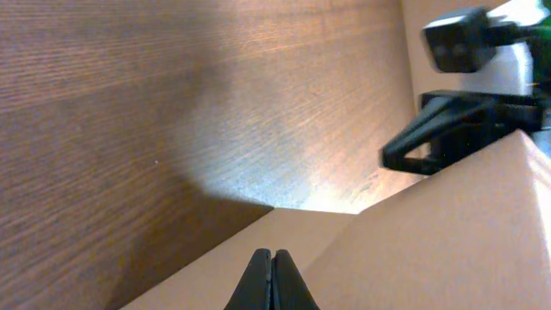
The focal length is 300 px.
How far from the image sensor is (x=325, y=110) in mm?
434

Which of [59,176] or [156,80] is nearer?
[59,176]

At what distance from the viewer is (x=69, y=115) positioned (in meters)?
0.182

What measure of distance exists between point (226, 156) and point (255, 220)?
77 mm

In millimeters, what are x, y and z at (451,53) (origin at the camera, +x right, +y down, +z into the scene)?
(135, -78, 225)

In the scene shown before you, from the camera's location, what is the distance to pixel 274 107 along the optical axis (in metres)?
0.341

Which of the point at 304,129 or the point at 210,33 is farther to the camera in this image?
the point at 304,129

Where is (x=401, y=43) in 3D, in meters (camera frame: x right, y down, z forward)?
(0.329, -0.291, 0.769)

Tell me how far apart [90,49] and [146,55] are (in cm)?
3.9

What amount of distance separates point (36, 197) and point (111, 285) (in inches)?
2.92

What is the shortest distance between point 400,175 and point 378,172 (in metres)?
0.149

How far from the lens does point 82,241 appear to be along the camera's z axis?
18.4 centimetres

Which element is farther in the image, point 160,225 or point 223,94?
point 223,94

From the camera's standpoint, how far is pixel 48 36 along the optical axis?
0.575ft

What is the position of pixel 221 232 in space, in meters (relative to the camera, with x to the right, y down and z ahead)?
(-0.049, 0.071, 0.272)

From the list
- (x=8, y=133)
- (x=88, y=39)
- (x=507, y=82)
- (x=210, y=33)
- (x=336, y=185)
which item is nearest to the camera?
(x=8, y=133)

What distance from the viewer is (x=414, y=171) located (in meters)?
0.222

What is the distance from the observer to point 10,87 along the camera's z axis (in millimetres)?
161

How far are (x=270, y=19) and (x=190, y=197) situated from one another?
8.74 inches

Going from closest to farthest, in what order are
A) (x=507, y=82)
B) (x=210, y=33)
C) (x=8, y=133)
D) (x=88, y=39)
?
(x=8, y=133) < (x=88, y=39) < (x=507, y=82) < (x=210, y=33)

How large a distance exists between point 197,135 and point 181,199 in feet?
0.183

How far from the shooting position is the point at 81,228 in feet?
0.604

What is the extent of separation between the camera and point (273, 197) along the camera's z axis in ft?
1.090
